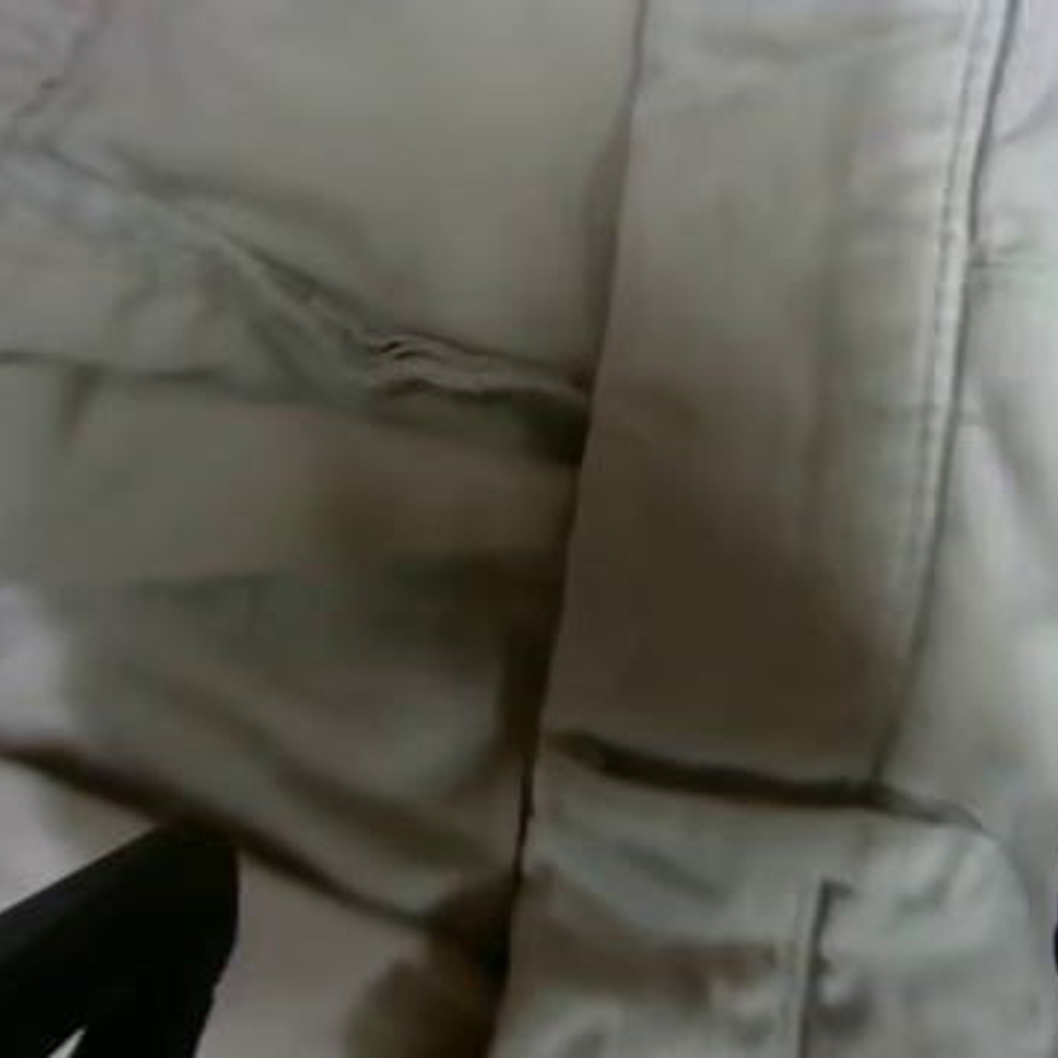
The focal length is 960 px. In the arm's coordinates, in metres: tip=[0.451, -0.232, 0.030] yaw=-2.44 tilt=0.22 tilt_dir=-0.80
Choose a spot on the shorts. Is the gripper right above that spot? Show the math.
Shorts: pixel (683, 442)
Going straight down, the gripper lands at: (654, 732)
Gap right in the image: about 0.003 m
Gap up in the image: about 0.038 m
Image right, in the arm's axes = (cos(yaw), sin(yaw)) = (cos(-2.44), sin(-2.44)) = (-0.764, -0.645)
Image up, in the arm's axes = (-sin(yaw), cos(yaw)) = (0.645, -0.764)
Move = gap right * image right + gap up * image up = 0.003 * (-0.764, -0.645) + 0.038 * (0.645, -0.764) = (0.022, -0.031) m
Target = tip + move = (0.451, -0.232) + (0.022, -0.031) = (0.473, -0.263) m
Distance to move = sqrt(0.022^2 + (-0.031)^2) = 0.038 m
Lined up (within 0.02 m)? 0.038 >= 0.02, so no
